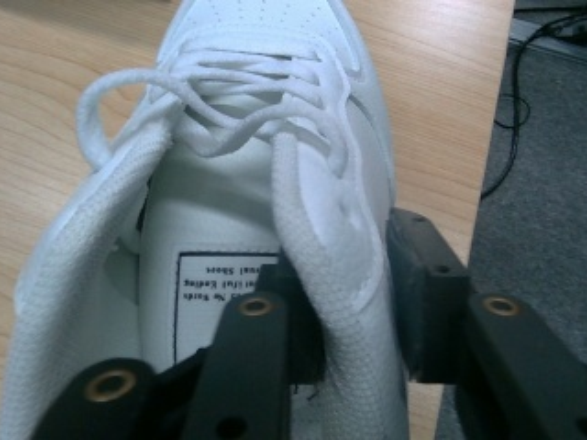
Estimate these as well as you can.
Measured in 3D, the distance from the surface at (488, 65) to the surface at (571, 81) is 40 inches.
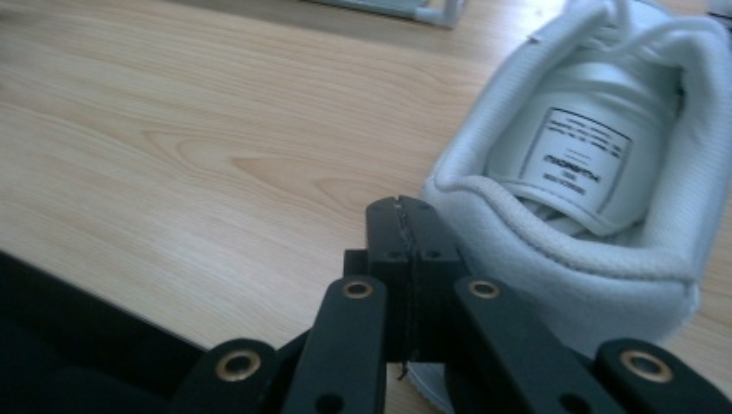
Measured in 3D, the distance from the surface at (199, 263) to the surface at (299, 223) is 2 inches.
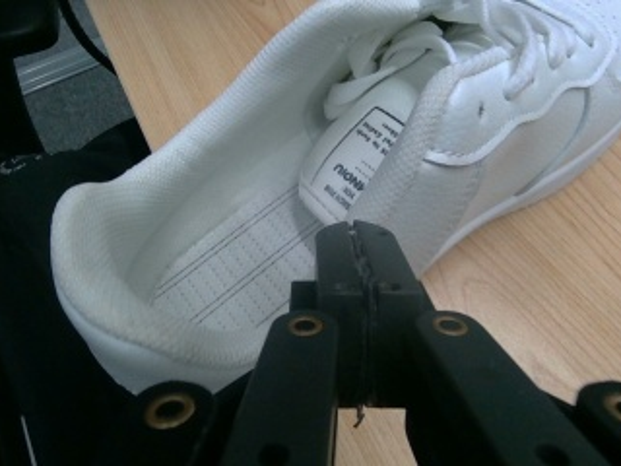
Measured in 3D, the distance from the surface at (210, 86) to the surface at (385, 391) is 8 inches.
